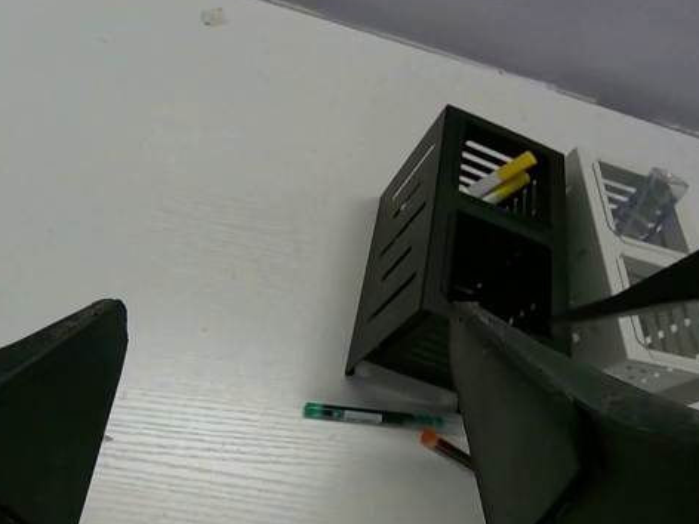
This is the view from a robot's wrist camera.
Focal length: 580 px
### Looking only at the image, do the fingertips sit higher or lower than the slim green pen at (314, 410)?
higher

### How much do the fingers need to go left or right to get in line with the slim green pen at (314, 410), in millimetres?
11 millimetres right

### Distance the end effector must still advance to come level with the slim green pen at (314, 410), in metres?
0.098 metres

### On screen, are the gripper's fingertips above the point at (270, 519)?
yes

